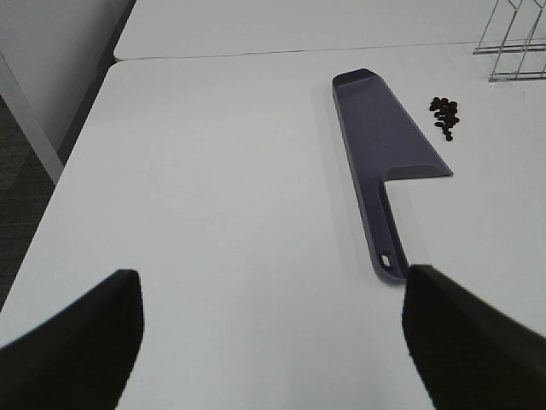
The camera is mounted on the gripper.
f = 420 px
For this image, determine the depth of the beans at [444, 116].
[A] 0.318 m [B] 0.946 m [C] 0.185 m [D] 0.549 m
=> D
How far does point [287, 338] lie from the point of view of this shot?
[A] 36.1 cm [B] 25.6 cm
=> A
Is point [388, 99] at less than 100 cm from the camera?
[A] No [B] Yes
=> B
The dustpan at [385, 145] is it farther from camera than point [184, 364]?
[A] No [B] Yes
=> B
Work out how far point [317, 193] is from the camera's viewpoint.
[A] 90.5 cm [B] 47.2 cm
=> B
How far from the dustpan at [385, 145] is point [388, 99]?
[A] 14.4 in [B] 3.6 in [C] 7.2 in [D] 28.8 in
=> B
